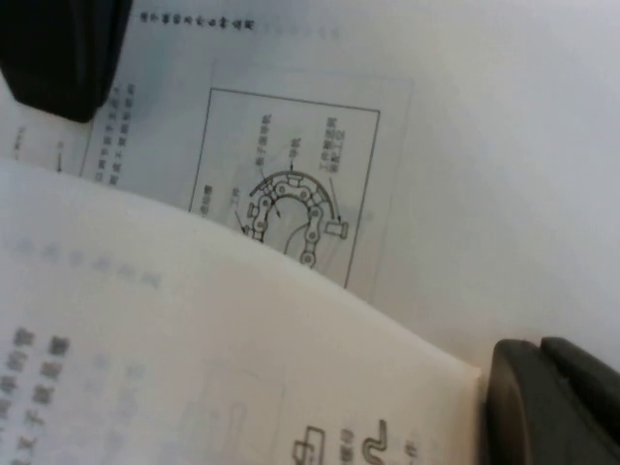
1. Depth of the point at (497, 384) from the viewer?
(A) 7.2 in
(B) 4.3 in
B
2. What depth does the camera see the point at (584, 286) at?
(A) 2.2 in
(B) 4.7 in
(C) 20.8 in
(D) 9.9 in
B
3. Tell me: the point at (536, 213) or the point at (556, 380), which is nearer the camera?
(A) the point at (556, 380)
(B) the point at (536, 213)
A
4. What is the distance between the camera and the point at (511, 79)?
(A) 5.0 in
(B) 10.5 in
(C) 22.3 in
A
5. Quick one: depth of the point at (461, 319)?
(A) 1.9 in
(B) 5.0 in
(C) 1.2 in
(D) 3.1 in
B
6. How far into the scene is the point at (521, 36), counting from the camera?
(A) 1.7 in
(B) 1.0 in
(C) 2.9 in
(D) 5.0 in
D
